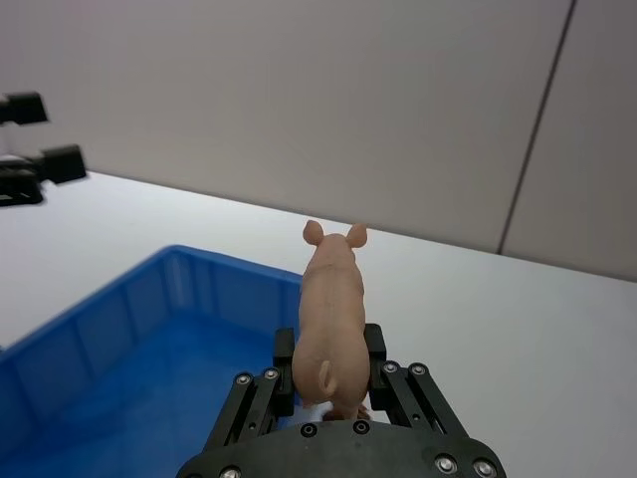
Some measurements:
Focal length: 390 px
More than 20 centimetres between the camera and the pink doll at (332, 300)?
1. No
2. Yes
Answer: 1. No
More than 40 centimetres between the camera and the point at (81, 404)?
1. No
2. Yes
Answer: 1. No
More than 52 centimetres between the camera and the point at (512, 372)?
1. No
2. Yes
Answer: 1. No
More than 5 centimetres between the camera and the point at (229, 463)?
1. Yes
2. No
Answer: 1. Yes
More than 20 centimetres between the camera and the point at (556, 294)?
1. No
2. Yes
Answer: 2. Yes
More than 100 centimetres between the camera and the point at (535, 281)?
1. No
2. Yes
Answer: 1. No
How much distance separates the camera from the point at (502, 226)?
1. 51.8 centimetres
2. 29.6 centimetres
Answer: 1. 51.8 centimetres
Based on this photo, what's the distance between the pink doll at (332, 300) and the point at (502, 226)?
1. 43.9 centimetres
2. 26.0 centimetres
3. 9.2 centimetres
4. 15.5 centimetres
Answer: 1. 43.9 centimetres
